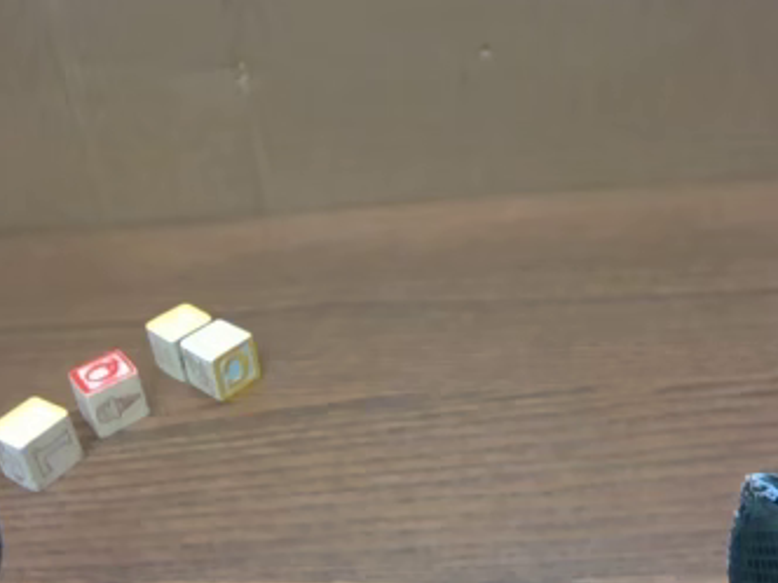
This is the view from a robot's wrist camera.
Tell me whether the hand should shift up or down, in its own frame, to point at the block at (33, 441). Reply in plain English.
Go down.
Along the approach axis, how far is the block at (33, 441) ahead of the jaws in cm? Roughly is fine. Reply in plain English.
Roughly 22 centimeters.
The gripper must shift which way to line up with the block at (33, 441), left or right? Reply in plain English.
Left, that's it.
